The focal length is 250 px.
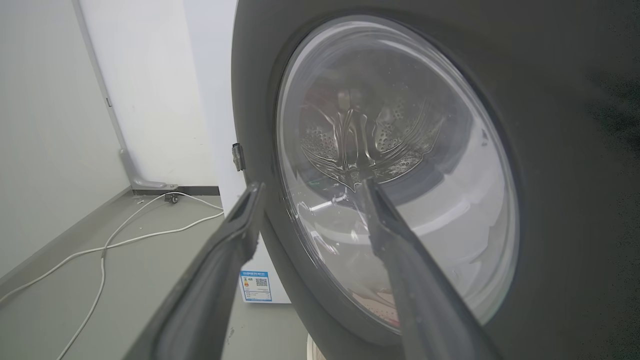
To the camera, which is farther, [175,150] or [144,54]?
[175,150]

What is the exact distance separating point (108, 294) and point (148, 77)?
78.8 centimetres

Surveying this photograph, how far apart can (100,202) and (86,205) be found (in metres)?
0.066

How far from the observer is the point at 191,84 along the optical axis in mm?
962

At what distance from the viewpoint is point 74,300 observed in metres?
0.687

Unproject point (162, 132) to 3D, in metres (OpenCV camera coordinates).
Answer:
(-0.680, -0.181, 1.064)

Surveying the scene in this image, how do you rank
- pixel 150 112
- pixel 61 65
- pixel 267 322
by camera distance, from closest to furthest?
pixel 267 322 → pixel 61 65 → pixel 150 112

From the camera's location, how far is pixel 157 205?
1134mm

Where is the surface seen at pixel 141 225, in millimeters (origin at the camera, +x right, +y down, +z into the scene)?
(-735, 217, 1009)

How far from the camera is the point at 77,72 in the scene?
0.870 meters

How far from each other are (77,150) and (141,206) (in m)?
0.349

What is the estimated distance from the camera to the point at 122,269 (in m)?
0.802

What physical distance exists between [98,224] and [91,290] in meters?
0.394

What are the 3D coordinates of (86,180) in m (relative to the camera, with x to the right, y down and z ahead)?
(-0.909, 0.026, 0.937)

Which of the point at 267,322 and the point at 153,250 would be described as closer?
the point at 267,322

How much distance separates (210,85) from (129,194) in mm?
1083

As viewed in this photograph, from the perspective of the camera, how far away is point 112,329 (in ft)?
2.018

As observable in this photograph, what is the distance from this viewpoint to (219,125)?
0.429m

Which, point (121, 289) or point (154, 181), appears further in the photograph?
point (154, 181)

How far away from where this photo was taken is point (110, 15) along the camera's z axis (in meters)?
0.861

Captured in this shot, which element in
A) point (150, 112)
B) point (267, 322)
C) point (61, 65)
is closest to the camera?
point (267, 322)

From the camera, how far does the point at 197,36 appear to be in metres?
0.370

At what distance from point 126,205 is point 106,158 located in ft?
0.804
